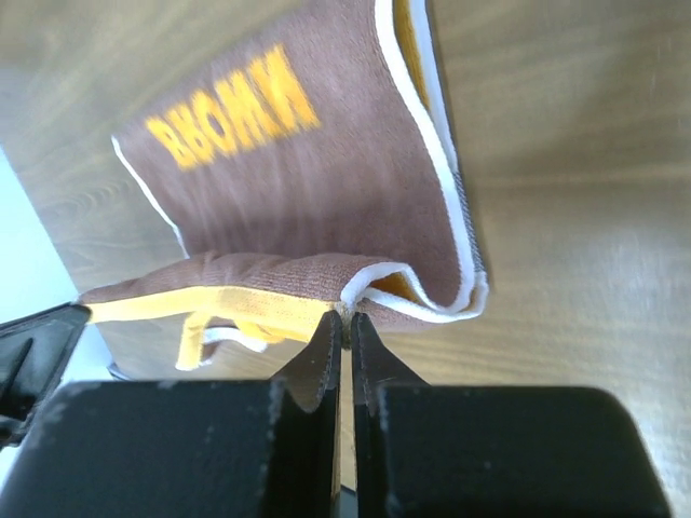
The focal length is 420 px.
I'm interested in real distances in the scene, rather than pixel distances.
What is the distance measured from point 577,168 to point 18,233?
757 mm

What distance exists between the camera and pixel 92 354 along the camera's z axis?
737mm

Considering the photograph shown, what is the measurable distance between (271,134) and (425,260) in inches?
4.45

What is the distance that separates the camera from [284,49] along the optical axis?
0.208m

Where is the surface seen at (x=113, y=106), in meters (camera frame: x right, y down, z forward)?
(-0.198, -0.123, 0.346)

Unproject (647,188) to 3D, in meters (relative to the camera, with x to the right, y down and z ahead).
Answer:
(0.108, -0.024, 0.154)

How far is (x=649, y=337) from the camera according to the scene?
176 mm

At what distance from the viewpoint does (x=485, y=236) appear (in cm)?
20.2

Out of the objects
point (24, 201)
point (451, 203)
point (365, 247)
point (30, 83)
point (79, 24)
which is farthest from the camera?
point (24, 201)

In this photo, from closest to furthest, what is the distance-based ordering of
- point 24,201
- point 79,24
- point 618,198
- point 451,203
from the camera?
point 618,198 < point 451,203 < point 79,24 < point 24,201

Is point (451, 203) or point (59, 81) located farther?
point (59, 81)

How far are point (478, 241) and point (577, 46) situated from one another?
0.090 meters

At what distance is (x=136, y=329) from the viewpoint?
1.927 ft

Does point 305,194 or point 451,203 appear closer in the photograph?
point 451,203

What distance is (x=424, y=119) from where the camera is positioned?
183 millimetres

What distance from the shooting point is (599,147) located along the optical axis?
0.518 ft

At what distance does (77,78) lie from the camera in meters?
0.368

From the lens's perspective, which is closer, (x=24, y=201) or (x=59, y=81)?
(x=59, y=81)

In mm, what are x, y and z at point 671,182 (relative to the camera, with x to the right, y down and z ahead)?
(113, -25, 149)

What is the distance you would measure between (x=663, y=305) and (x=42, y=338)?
13.93 inches

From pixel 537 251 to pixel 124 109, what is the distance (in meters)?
0.327

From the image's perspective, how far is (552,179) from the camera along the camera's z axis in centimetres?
17.3

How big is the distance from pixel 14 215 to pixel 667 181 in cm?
78.2
